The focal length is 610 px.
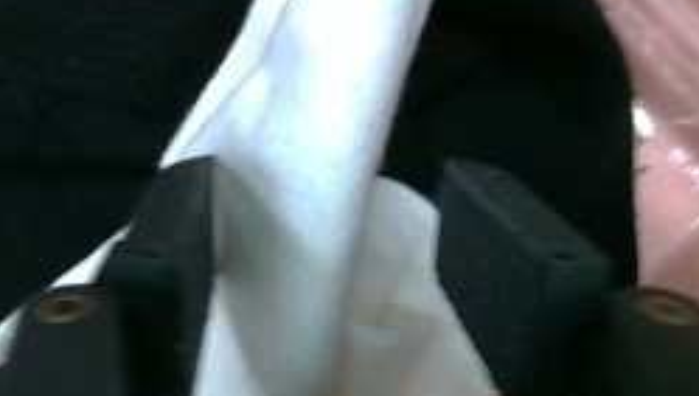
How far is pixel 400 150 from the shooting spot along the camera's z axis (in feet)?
0.469

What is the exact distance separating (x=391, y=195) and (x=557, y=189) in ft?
0.154

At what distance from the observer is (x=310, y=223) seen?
0.272ft

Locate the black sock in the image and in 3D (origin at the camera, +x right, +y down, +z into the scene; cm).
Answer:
[46, 113], at (-6.6, -1.8, 12.6)

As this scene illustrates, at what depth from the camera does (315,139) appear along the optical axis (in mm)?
78

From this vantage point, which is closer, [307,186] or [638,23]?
[307,186]

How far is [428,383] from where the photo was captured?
0.123 m

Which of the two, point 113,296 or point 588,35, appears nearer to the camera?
point 113,296

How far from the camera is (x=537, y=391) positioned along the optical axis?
7.8 cm

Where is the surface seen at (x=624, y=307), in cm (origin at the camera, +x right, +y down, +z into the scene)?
(3.0, 1.2, 7.1)

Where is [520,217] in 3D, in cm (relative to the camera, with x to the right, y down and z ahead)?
(2.2, 0.2, 8.2)

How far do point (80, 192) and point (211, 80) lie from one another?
3.9 centimetres

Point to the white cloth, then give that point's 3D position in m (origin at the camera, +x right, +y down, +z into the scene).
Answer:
[341, 181], at (-0.001, -0.002, 0.080)

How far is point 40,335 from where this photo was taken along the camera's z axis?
59mm

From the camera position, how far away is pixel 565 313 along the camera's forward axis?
2.91 inches

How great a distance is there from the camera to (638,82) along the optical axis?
15.3cm
